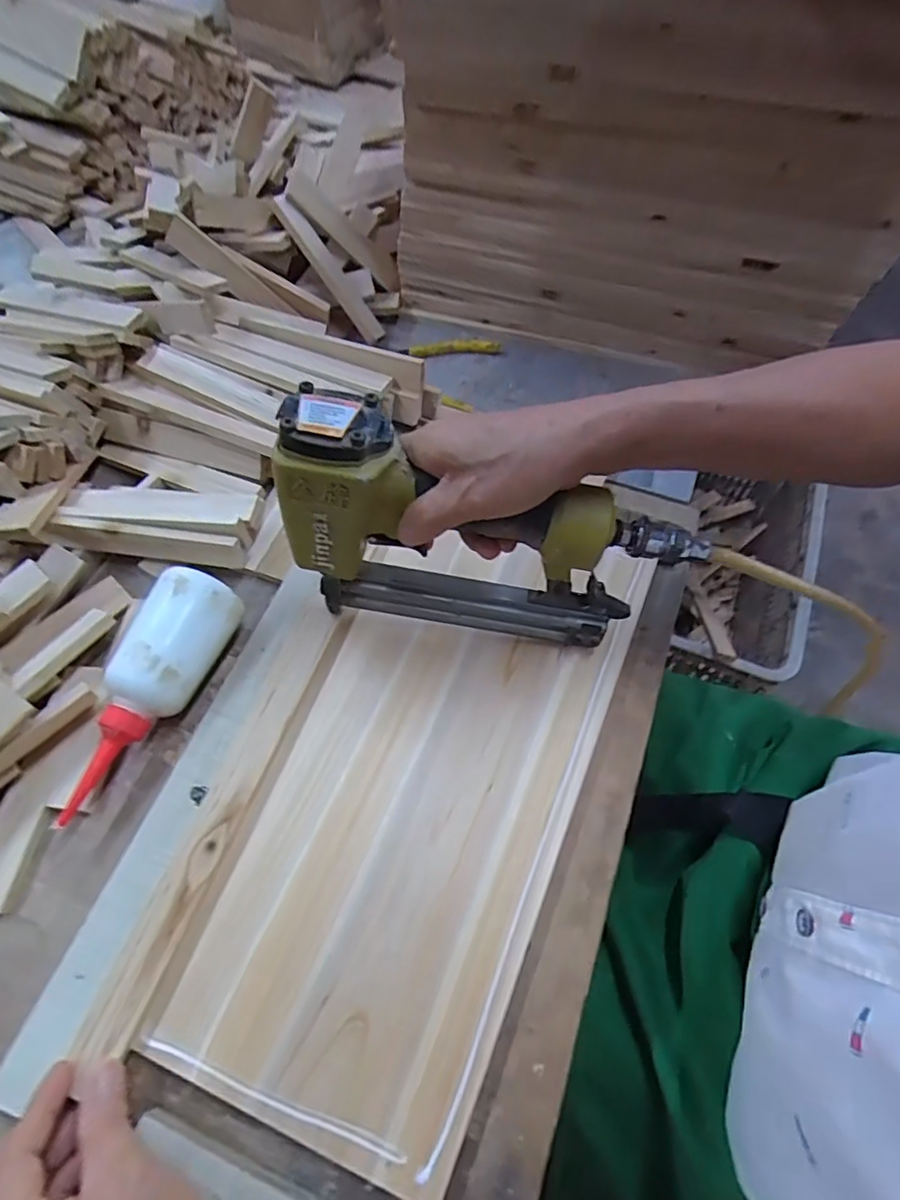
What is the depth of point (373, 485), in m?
0.342
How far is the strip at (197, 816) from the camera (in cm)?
37.6
